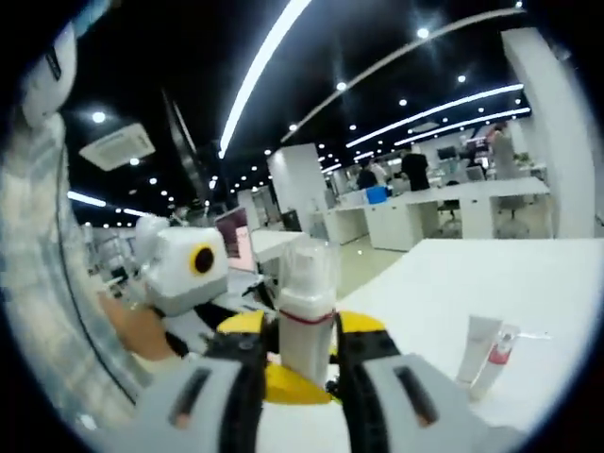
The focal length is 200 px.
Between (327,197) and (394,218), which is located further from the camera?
(327,197)

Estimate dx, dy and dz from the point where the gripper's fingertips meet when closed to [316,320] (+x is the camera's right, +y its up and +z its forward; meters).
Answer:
(-0.004, 0.007, -0.036)

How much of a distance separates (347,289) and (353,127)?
441.1 cm

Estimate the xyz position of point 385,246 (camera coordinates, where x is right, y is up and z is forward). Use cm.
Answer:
(133.3, -34.5, 297.3)

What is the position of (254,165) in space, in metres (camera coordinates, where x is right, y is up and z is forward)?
(-1.430, 1.779, 5.610)

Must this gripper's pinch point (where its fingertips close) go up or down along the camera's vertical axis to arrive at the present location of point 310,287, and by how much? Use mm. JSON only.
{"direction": "up", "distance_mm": 25}

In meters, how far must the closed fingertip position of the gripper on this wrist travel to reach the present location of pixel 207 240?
0.096

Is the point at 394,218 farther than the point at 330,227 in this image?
No

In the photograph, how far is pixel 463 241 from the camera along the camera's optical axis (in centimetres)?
75.3

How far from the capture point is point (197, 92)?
1900mm

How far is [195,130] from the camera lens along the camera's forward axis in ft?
9.168

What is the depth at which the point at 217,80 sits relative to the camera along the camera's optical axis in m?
1.830

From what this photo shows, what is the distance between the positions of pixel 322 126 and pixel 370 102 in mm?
1391

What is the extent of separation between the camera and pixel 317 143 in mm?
5373

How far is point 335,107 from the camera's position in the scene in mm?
3516

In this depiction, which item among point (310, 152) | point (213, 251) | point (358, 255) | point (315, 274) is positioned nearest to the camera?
point (315, 274)

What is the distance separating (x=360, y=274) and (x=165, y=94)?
2602mm

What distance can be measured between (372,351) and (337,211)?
150.80 inches

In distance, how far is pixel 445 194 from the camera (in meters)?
2.060

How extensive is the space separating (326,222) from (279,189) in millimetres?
1808

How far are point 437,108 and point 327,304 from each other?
546.2cm

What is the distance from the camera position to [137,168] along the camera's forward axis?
288.3cm

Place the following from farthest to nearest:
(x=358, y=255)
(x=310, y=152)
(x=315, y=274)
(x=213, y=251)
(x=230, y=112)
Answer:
1. (x=310, y=152)
2. (x=358, y=255)
3. (x=230, y=112)
4. (x=213, y=251)
5. (x=315, y=274)

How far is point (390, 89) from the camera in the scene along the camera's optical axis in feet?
9.512

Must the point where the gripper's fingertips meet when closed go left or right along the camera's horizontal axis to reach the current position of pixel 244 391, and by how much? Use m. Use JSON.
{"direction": "left", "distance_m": 0.031}

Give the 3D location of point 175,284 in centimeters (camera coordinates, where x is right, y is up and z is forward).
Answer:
(-9.4, -4.4, 12.0)

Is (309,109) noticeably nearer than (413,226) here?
No
